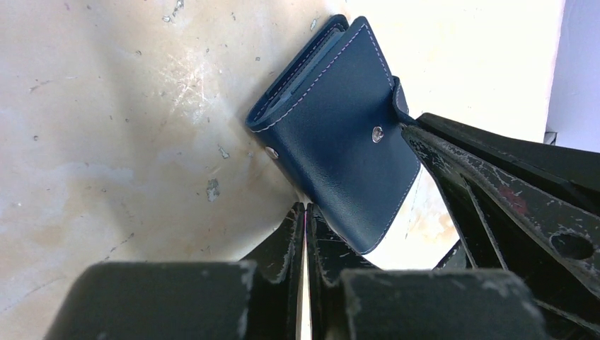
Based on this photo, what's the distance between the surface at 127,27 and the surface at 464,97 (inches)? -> 10.3 inches
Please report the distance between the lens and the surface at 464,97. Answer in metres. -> The surface at 464,97 sits about 0.265 metres away.
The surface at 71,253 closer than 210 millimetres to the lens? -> yes
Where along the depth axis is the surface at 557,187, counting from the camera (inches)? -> It's 3.9 inches away.
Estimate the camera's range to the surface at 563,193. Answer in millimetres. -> Depth: 98 millimetres.
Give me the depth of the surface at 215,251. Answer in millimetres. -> Close to 126 millimetres.
